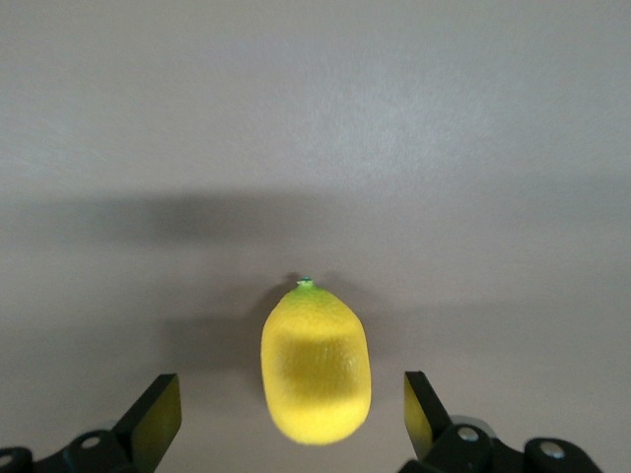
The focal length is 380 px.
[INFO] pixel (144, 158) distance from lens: 21 cm
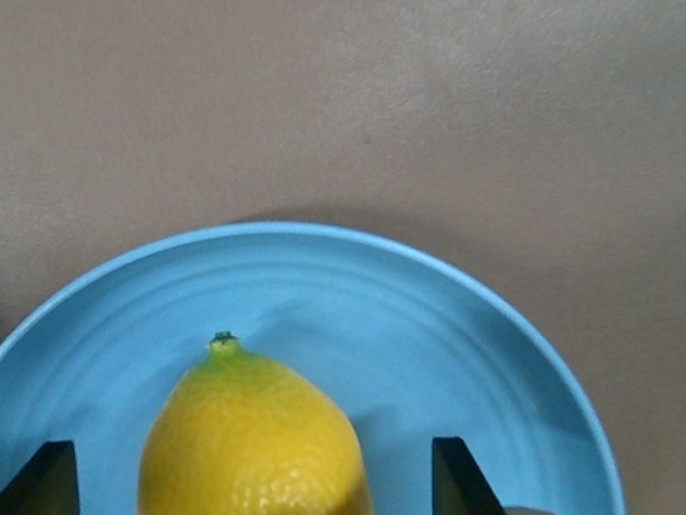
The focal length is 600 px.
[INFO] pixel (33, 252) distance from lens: 17 cm
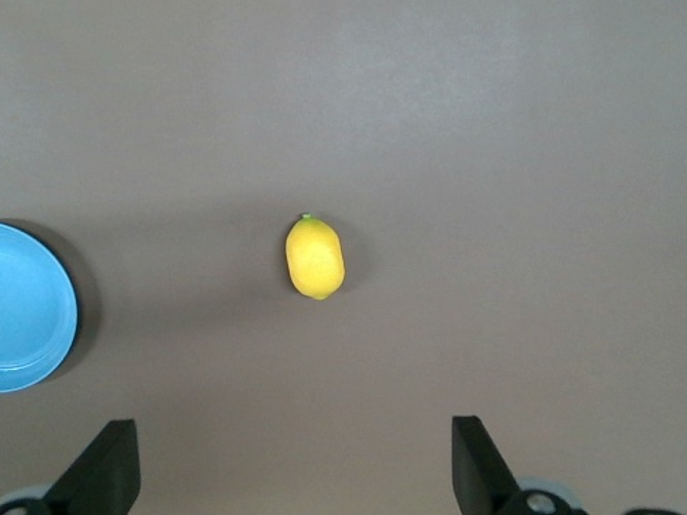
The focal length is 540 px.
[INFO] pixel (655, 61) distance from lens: 58 cm
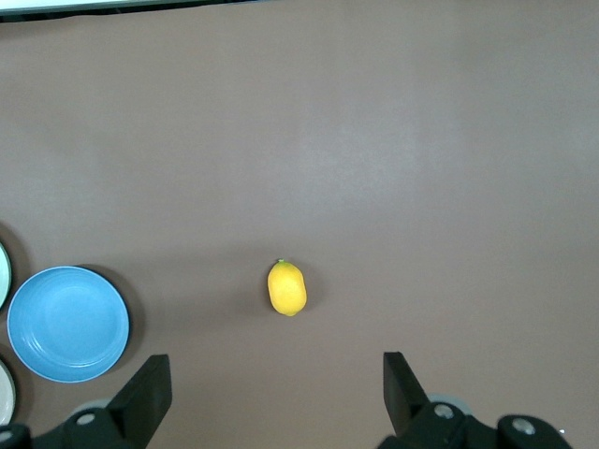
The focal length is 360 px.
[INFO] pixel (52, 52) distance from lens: 59 cm
